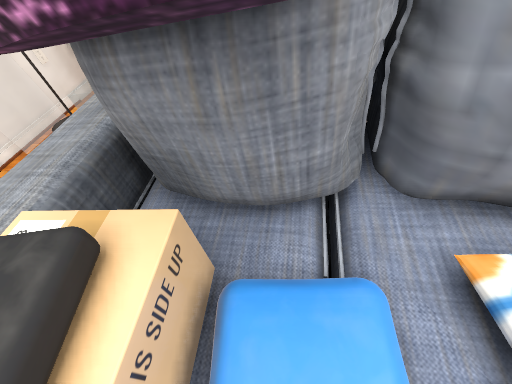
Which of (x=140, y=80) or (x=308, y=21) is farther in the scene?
(x=140, y=80)

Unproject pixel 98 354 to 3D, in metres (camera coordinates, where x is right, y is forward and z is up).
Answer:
(-0.134, 0.212, -0.139)

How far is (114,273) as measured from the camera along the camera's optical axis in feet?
0.861

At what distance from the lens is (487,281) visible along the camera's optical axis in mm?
308

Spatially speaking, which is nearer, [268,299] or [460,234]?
[268,299]

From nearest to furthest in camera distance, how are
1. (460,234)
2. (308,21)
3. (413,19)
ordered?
(308,21), (413,19), (460,234)

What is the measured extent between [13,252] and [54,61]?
2.514m

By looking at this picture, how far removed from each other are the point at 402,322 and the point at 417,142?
10.68 inches

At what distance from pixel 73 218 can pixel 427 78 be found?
0.514 metres

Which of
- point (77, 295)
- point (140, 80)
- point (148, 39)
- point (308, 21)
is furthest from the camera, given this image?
point (140, 80)

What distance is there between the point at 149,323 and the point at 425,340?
1.116ft

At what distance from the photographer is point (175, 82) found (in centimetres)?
31.2

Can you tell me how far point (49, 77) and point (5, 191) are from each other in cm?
216.2

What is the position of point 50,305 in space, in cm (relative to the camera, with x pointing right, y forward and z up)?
(-17.1, 20.8, -9.5)

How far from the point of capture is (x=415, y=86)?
365 millimetres

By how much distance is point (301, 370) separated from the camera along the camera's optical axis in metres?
0.258

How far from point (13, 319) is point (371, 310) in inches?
13.59

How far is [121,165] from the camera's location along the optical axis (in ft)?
1.809

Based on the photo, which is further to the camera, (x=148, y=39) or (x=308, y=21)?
(x=148, y=39)

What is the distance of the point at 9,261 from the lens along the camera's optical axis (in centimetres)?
23.0

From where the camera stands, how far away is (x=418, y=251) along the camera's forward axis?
40.4cm

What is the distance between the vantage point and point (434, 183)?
1.394 feet

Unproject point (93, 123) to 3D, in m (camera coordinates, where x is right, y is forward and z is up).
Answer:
(-0.352, 0.540, 0.149)
